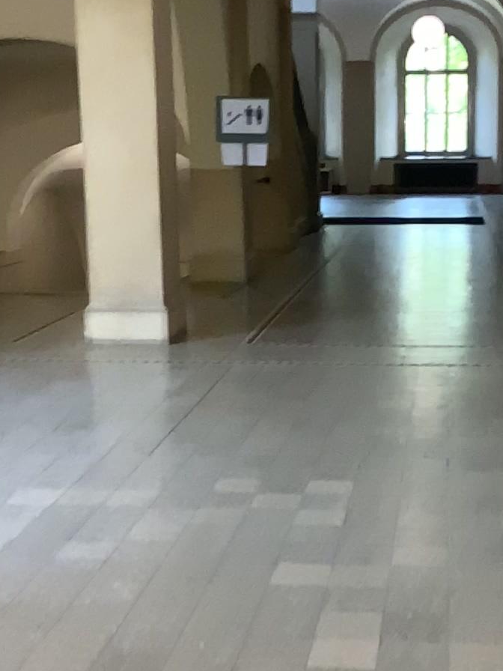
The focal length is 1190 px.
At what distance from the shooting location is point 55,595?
401 centimetres

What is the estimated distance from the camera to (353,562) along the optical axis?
4216mm

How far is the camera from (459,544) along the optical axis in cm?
435

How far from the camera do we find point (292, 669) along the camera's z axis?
135 inches
